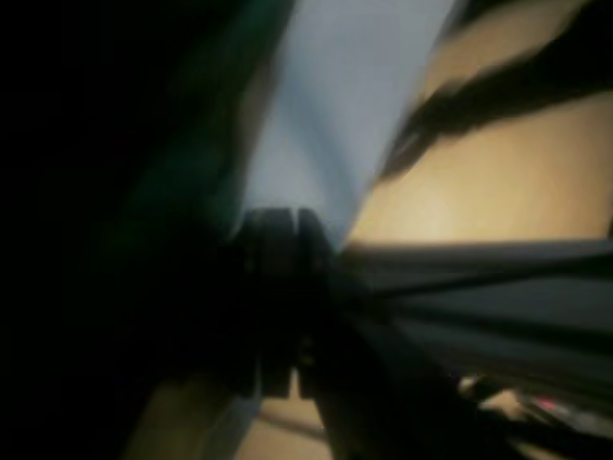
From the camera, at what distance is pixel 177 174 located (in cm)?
14.0

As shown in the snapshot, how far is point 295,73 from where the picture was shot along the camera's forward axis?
0.540 feet

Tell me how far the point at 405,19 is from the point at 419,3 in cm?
1.2

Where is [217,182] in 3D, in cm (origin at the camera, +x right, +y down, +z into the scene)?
(-3.0, -1.6, 14.7)

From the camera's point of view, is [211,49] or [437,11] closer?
[211,49]

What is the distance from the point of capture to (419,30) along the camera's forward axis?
203 mm

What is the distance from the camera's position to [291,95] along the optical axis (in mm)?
163

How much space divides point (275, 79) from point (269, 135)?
0.020 metres

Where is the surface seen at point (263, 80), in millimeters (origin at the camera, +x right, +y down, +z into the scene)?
(-15, -52, 157)

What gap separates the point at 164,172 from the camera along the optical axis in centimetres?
13.7

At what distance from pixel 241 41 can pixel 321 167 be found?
5.2 centimetres

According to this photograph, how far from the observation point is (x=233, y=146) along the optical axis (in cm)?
15.0

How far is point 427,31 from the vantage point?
0.675 ft

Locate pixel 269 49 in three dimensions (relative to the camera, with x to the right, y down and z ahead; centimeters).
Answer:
(-1.4, -6.3, 15.9)

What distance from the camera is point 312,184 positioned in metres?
0.167

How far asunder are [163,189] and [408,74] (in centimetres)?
12.0

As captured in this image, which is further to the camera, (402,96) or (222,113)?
(402,96)

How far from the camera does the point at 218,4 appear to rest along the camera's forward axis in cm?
14.8

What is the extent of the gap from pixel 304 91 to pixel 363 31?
0.041m

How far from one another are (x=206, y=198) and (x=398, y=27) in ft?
0.379
